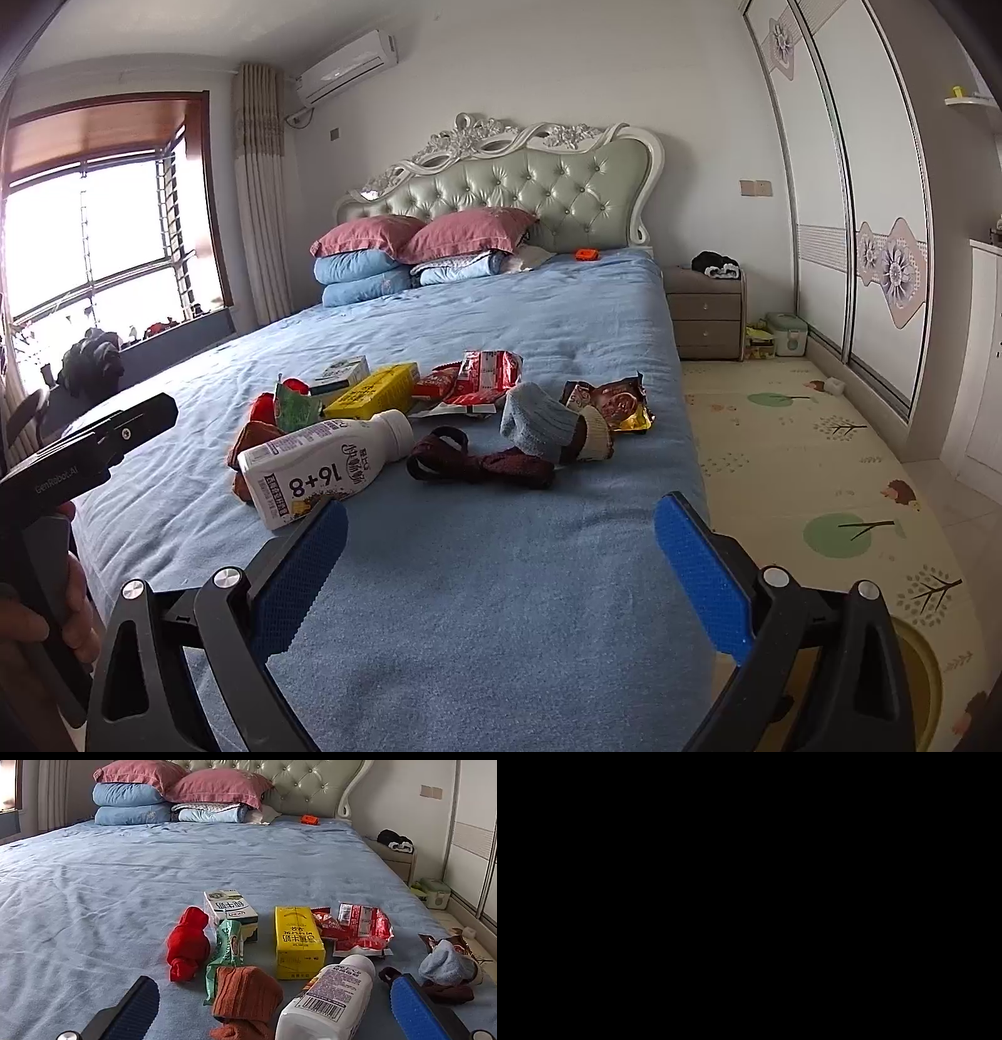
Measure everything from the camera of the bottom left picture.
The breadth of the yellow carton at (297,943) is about 50 mm.
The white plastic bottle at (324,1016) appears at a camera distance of 174 mm.
